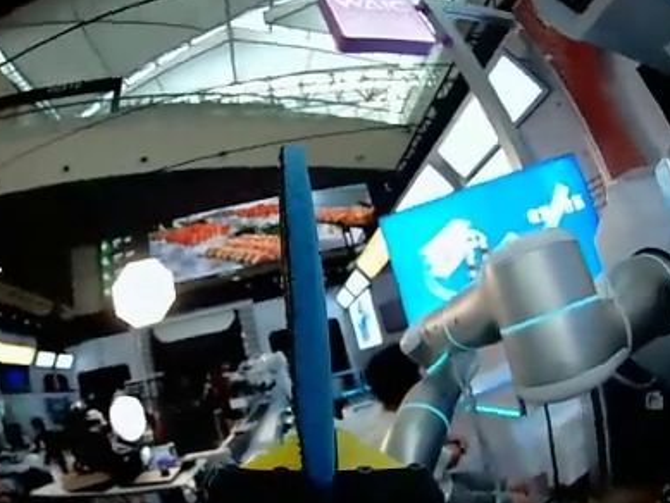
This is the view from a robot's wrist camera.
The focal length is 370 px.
The distance between the camera and the insole @ (x=307, y=335) comes out to 0.3 feet.
The distance between the camera and point (x=195, y=464) comes out to 6.3 feet.
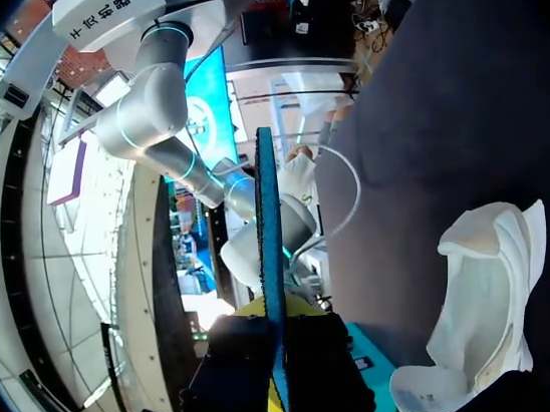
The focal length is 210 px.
The distance between the camera and point (x=161, y=222) comes out to 18.3 feet.
The distance between the camera and the insole @ (x=269, y=228) comes out to 0.3 feet.
